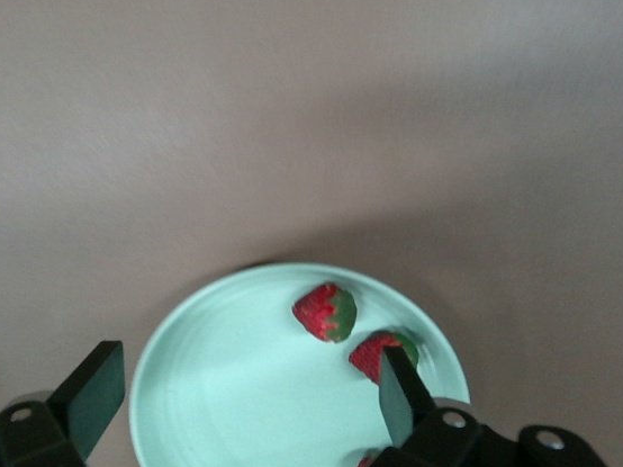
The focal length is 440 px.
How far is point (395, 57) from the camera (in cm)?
24.4
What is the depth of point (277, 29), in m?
0.244
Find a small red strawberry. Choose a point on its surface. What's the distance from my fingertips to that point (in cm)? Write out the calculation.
Where the fingertips would meet: pixel (252, 370), depth ≈ 16.4 cm
Small red strawberry: pixel (325, 312), depth ≈ 24.4 cm
Ahead = object depth - fingertip depth = 24.4 - 16.4 = 8.0 cm
Right of the fingertips ≈ 3.6 cm
Down from the fingertips ≈ -0.2 cm
Straight-line distance = √(ahead² + right² + down²) = √(8.0² + 3.6² + (-0.2)²) = 8.8 cm
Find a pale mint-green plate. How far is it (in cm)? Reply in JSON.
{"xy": [237, 391], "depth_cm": 28.1}
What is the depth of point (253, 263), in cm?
26.9
